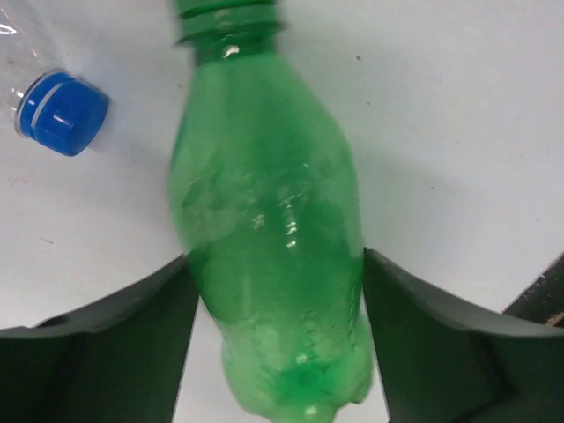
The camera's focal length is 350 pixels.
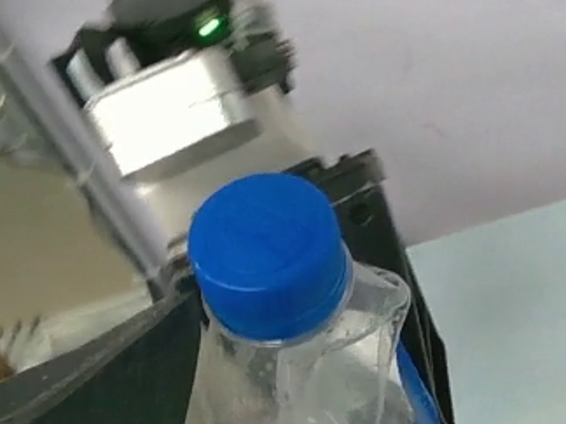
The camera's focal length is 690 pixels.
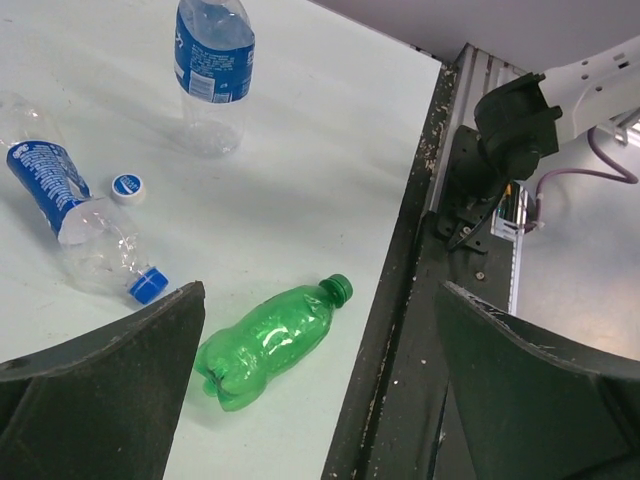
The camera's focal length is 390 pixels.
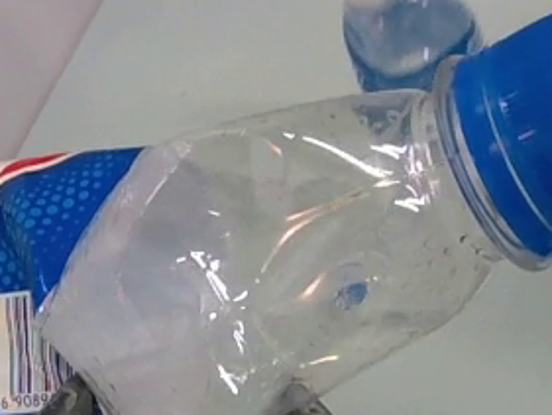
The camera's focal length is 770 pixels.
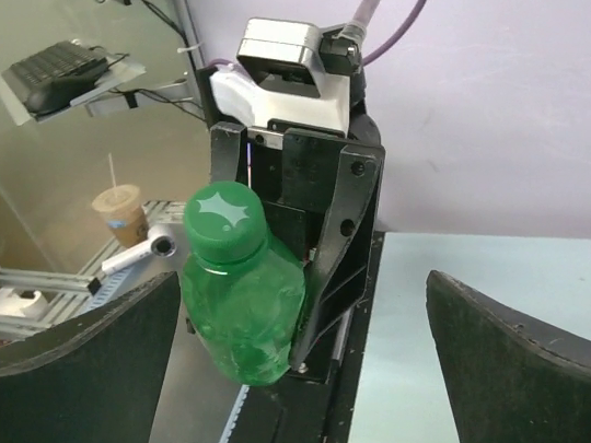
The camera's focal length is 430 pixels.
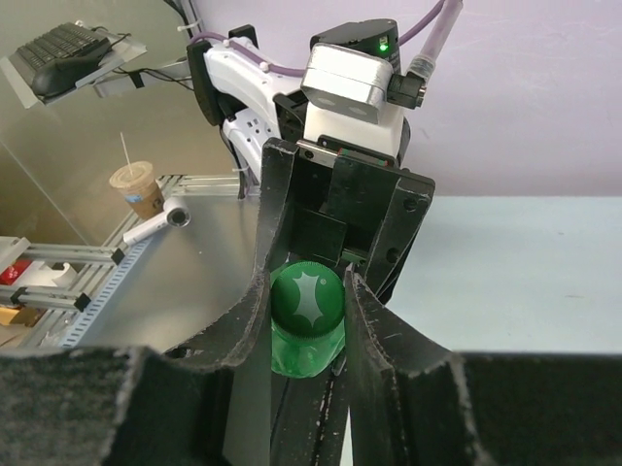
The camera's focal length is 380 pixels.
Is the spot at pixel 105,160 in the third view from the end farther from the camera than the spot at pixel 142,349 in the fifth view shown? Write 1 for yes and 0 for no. 1
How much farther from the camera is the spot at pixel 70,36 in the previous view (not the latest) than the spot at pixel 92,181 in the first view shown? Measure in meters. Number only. 0.83
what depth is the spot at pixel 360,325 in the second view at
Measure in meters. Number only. 0.15
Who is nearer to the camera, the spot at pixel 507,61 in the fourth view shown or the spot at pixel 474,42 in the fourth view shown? spot at pixel 507,61 in the fourth view shown
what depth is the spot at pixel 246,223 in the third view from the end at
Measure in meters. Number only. 0.12
